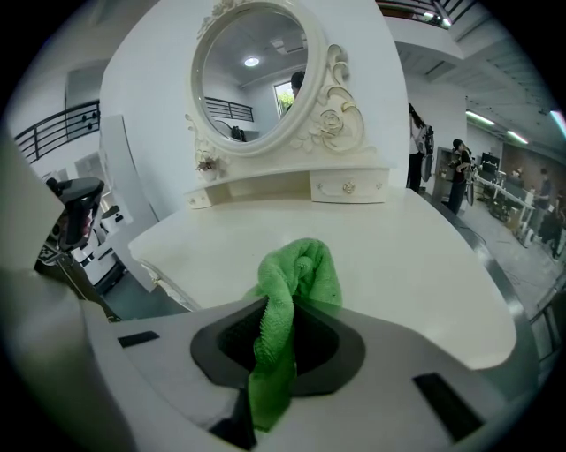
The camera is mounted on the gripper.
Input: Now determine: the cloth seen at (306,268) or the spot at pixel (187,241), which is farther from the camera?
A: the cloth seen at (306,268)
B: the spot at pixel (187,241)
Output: B
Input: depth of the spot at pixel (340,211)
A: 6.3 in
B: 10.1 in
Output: B
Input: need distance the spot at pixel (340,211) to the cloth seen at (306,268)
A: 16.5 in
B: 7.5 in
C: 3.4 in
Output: B
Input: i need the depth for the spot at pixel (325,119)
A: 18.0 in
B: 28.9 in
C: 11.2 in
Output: C
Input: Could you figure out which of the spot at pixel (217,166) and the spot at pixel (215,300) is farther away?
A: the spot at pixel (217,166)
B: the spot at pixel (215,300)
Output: A
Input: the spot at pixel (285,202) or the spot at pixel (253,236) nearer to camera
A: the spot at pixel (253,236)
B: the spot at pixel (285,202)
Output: A
